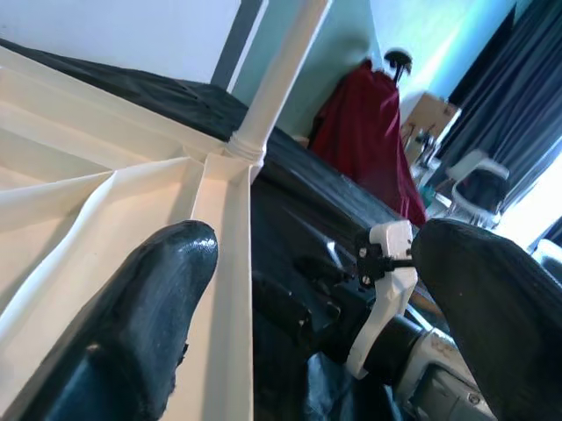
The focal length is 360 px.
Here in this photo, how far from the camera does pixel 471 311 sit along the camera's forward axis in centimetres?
7.8

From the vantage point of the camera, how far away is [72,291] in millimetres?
193

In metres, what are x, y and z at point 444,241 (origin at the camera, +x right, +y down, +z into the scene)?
(0.039, 0.008, 0.090)

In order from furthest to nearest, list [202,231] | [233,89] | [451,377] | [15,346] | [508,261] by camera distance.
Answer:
[233,89], [451,377], [15,346], [202,231], [508,261]

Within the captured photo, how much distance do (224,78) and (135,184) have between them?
0.623m

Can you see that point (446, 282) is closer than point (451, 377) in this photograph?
Yes

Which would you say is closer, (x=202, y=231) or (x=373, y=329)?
(x=202, y=231)

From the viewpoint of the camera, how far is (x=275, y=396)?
0.243m

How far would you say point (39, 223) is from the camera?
0.725ft

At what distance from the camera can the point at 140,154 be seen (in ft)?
1.220

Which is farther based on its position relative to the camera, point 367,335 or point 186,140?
point 186,140

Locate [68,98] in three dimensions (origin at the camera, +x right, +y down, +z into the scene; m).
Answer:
(-0.209, -0.106, 0.335)

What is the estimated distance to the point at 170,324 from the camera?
0.071 meters

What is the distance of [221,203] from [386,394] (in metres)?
0.233

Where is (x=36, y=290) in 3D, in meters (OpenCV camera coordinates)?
(-0.127, 0.040, 0.177)

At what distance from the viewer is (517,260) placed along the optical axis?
71 mm

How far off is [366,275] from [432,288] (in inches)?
7.17

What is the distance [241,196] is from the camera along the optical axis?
0.379 meters

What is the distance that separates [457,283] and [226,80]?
86.3 centimetres

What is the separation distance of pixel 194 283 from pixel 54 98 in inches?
13.33

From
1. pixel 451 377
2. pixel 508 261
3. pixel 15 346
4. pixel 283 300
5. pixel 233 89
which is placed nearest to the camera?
pixel 508 261

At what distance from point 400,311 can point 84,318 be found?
241 millimetres

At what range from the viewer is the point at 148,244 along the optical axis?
3.11 inches
